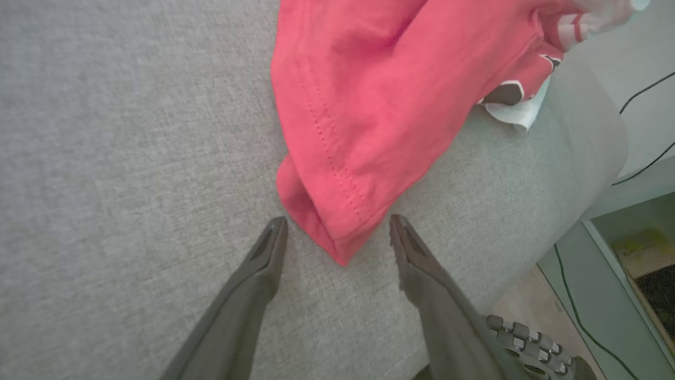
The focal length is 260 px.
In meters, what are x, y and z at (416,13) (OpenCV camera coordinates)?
(0.033, -0.075, 0.111)

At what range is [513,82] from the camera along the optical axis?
0.152 meters

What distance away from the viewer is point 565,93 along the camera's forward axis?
290 mm

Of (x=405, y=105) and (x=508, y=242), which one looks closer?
(x=405, y=105)

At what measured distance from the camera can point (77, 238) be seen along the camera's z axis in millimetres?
75

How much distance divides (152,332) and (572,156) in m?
0.345

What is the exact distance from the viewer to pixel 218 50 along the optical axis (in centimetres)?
11.8

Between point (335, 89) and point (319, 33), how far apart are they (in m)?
0.025

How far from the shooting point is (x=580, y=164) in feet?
0.836

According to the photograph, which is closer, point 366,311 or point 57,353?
point 57,353

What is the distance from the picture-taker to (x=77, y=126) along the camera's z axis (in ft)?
0.278

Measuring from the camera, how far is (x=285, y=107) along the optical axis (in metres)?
0.100

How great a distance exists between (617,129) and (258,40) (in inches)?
19.19

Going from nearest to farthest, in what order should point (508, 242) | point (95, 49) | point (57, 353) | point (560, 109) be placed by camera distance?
point (57, 353), point (95, 49), point (508, 242), point (560, 109)

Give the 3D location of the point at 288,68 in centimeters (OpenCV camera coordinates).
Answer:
(-1.9, -4.7, 10.2)

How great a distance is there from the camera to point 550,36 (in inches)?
7.45

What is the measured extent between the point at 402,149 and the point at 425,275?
46 millimetres

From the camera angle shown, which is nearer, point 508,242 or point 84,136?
point 84,136

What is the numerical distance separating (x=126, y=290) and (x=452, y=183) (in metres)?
0.161

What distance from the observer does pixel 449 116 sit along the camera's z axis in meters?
0.108

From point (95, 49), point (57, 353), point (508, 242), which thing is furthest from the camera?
point (508, 242)

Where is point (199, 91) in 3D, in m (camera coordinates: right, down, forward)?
(-0.057, -0.040, 0.107)

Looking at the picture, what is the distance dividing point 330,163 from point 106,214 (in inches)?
2.95
